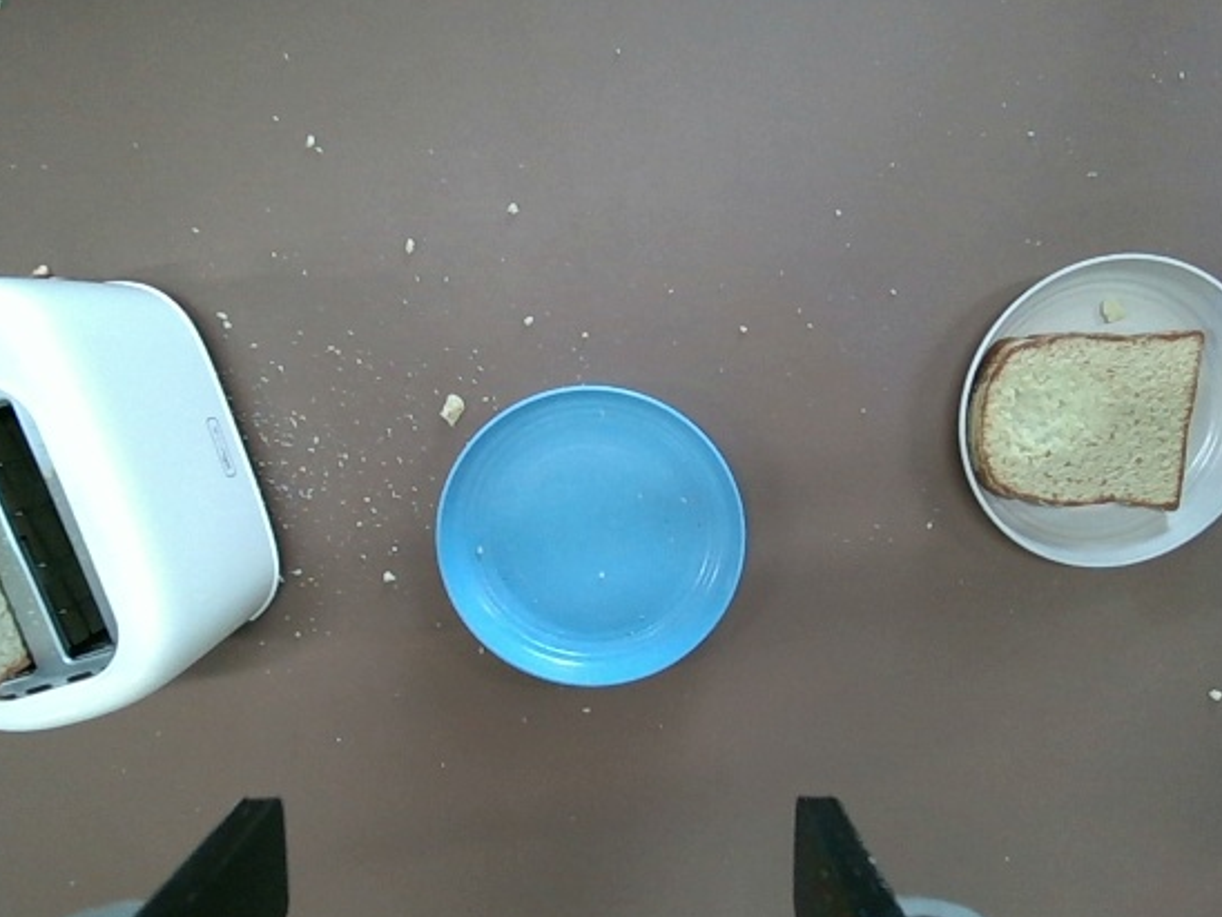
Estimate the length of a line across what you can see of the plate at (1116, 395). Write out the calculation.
Real span ≈ 19.8 cm
Edges: (1116, 255), (1116, 567)
Span in the image = 567 - 255 = 312 px
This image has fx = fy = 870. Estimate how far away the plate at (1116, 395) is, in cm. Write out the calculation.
Depth = focal length * real span / span in the image = 870 * 19.8 / 312 = 55.2 cm
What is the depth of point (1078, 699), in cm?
59.4
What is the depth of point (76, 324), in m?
0.42
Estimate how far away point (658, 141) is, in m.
0.53
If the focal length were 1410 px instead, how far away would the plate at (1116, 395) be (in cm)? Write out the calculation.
Depth = focal length * real span / span in the image = 1410 * 19.8 / 312 = 89.5 cm
